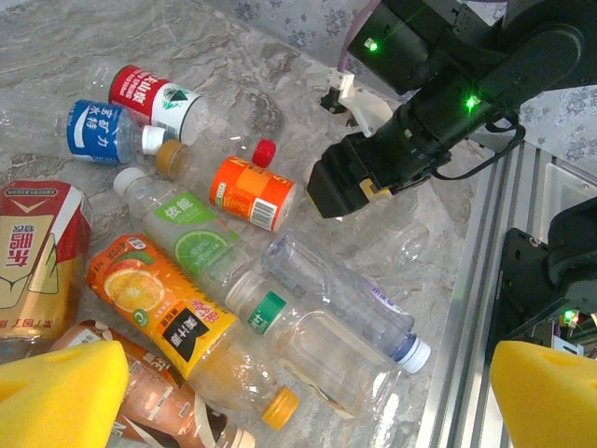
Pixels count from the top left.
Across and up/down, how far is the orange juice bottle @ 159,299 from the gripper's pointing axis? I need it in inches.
left by 4.6in, down by 4.2in

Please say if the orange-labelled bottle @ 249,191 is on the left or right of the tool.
left

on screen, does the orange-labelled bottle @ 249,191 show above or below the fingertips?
above

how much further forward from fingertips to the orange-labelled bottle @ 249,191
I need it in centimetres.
about 27.6cm

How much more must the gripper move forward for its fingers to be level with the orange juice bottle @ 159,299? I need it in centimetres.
about 16.7cm

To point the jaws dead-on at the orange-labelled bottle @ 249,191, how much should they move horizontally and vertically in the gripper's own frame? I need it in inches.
left by 2.3in, down by 2.2in

